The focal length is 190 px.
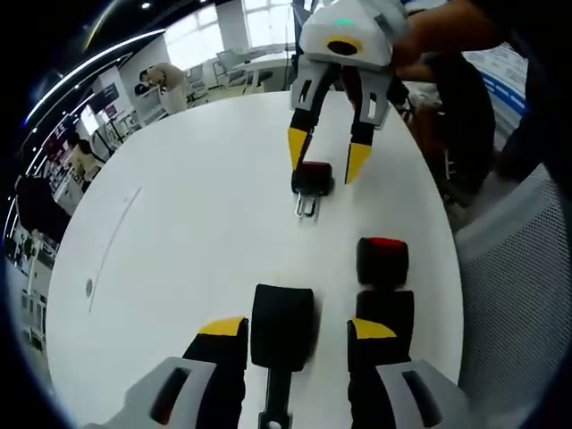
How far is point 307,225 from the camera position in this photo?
0.224 m

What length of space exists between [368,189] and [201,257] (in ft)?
0.785

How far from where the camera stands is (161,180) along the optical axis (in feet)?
1.006

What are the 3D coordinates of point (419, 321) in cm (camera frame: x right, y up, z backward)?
(13.4, -10.0, -15.2)

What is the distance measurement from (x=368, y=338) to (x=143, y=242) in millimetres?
319

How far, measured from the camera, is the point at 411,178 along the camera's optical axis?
10.00 inches

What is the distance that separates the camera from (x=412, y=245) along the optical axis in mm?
198

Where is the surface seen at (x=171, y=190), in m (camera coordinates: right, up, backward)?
(-0.221, 0.066, -0.283)

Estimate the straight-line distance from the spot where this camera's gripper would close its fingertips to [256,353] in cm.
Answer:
6.2

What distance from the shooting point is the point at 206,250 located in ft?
0.712

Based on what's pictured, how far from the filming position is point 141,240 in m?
0.234

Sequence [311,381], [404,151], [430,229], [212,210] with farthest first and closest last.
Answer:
[404,151], [212,210], [430,229], [311,381]

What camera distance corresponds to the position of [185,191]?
0.908 feet

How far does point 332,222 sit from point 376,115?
0.133m

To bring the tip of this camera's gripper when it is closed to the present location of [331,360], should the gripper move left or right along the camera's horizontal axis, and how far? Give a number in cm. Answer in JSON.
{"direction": "right", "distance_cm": 3.2}

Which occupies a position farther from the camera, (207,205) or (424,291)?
(207,205)

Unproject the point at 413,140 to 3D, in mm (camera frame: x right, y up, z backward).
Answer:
(251, 183, -310)

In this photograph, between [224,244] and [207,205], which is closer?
[224,244]

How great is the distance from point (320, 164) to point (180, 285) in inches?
9.34

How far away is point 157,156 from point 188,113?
0.262m

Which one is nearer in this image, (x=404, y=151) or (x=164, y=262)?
(x=164, y=262)

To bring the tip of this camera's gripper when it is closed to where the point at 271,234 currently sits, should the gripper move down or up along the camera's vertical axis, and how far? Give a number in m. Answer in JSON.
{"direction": "up", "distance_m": 0.050}

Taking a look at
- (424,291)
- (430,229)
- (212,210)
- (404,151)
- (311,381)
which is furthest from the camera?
(404,151)

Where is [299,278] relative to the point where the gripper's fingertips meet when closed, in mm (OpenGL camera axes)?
(2, 6, -76)

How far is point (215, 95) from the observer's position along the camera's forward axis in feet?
8.823

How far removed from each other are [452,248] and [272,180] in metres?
0.274

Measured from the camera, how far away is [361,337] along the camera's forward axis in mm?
79
